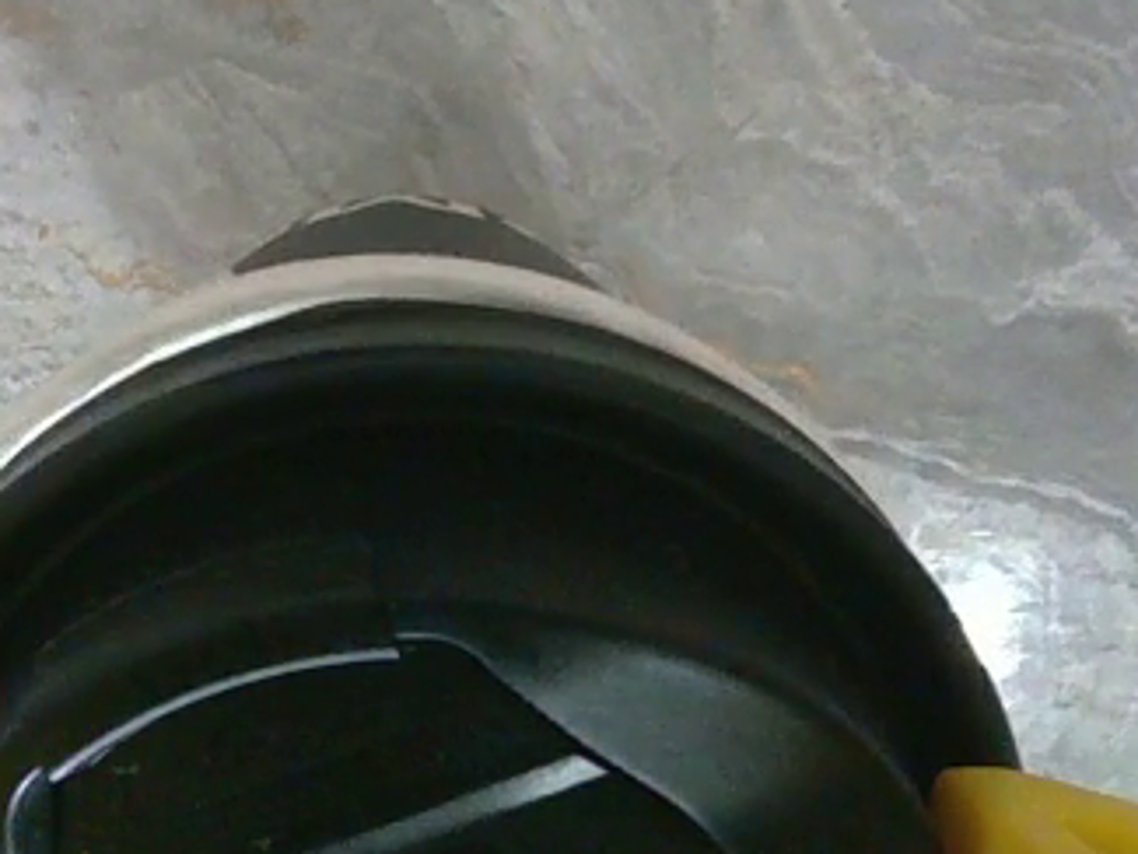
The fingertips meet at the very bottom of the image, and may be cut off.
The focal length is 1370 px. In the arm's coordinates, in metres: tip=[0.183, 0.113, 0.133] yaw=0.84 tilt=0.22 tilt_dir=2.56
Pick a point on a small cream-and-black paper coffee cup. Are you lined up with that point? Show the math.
Small cream-and-black paper coffee cup: at (400, 547)
Spot straight below the gripper: (419, 851)
Gap right in the picture ≈ 0.000 m
Gap up in the picture ≈ 0.025 m
Picture right, in the arm's axes = (cos(yaw), sin(yaw)) = (cos(0.84), sin(0.84)) = (0.667, 0.745)
Picture up, in the arm's axes = (-sin(yaw), cos(yaw)) = (-0.745, 0.667)
Move = gap right · picture right + gap up · picture up = 0.000 · (0.667, 0.745) + 0.025 · (-0.745, 0.667) = (-0.019, 0.017) m
Goal = tip + move = (0.183, 0.113) + (-0.019, 0.017) = (0.164, 0.130) m
Length of the move = √((-0.019)² + 0.017²) = 0.025 m
Lined up (within 0.02 m)? 0.025 ≥ 0.02, so no
